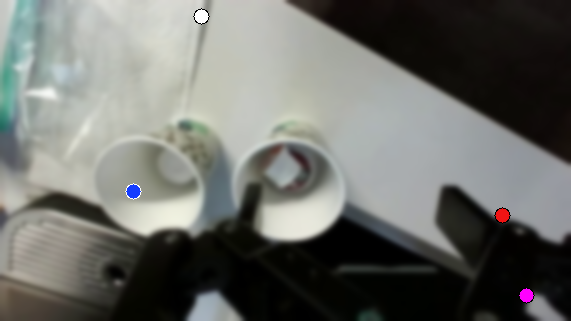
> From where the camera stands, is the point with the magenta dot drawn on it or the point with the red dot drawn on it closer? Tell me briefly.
The point with the magenta dot drawn on it is closer to the camera.
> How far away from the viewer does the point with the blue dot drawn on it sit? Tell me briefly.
The depth is 0.293 metres.
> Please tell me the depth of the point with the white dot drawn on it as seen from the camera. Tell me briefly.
Depth: 0.313 metres.
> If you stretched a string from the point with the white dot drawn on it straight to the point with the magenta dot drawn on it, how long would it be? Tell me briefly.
Best guess: 0.322 metres.
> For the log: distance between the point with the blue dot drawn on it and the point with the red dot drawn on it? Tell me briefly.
Just about 0.392 metres.
